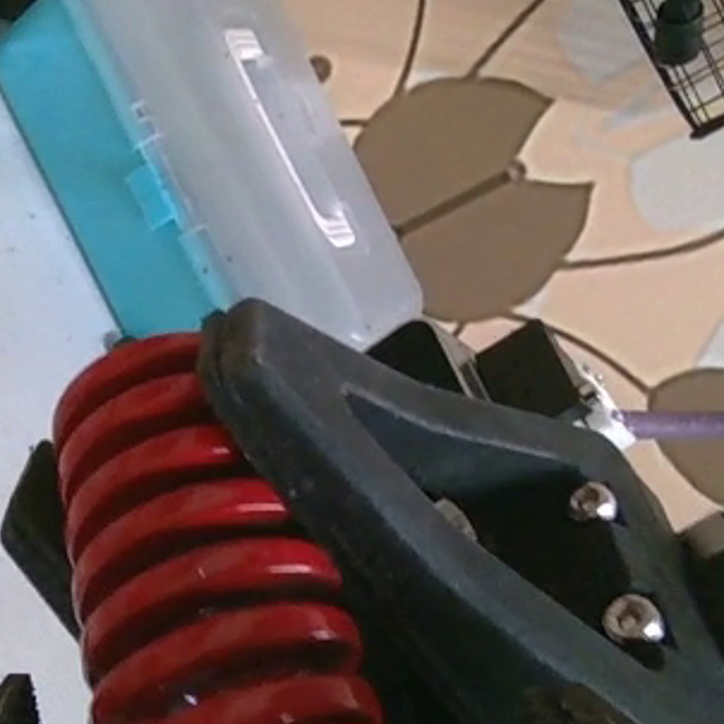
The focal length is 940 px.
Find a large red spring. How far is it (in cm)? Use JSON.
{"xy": [236, 720], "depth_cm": 8.8}
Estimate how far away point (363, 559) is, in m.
0.100
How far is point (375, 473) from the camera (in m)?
0.101
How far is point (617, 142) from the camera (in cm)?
54.2
